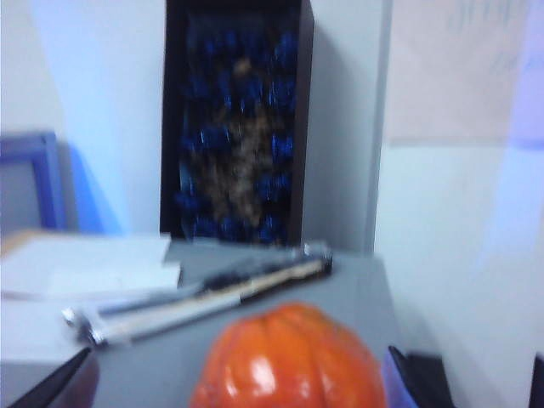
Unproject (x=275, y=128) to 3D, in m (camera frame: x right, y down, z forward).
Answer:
(-0.002, -0.117, 0.610)

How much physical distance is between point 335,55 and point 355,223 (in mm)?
299

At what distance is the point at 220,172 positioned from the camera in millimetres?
617

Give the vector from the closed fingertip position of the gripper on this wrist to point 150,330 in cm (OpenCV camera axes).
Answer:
(-7.5, 4.8, 16.3)

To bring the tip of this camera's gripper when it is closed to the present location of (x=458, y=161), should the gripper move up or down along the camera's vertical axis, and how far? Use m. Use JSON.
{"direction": "up", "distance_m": 0.087}

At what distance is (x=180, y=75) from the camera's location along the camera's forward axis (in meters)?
0.619

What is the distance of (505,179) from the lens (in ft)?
1.549

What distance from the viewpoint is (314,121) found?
687 millimetres

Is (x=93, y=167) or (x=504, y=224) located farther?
(x=93, y=167)

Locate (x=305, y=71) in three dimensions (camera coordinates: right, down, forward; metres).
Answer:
(0.042, -0.194, 0.574)

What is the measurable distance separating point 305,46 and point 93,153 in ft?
1.580

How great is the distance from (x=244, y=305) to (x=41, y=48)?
0.725m

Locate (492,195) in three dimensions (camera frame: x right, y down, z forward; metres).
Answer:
(0.266, -0.008, 0.480)

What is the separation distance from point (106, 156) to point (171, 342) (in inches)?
24.20

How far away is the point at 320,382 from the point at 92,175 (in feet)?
2.556

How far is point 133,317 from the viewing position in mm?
269

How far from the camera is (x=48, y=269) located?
35.4cm

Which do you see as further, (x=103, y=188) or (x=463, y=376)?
(x=103, y=188)

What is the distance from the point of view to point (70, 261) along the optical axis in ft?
1.225

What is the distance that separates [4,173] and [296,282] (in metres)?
0.579

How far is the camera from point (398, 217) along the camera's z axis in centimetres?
50.8

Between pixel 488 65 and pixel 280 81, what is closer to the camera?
pixel 488 65

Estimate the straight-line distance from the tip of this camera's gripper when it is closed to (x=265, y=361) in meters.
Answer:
0.041

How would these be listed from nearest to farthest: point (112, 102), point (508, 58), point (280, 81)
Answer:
1. point (508, 58)
2. point (280, 81)
3. point (112, 102)

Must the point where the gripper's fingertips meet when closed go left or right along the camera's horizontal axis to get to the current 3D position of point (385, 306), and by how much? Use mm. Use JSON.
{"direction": "right", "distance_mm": 95}

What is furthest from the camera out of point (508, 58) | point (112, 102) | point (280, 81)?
point (112, 102)

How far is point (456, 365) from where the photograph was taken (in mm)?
544
